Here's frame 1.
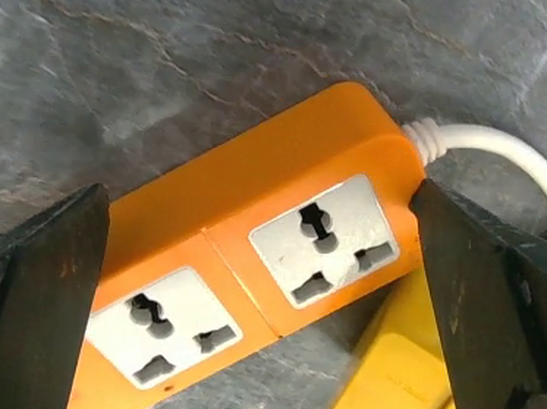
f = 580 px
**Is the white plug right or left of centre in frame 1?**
left

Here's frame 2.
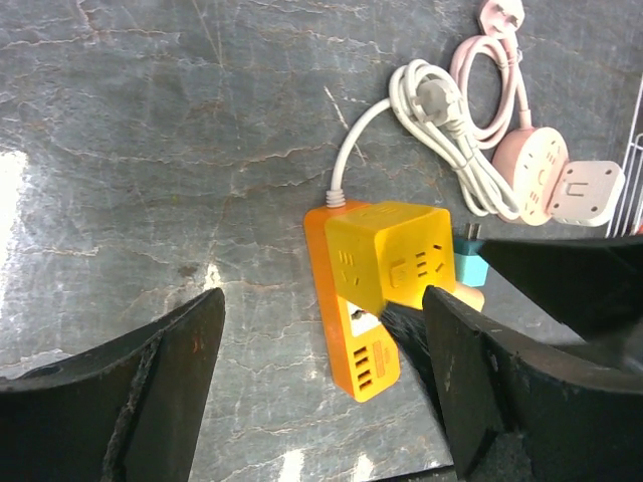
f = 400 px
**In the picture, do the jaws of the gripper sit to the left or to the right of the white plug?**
left

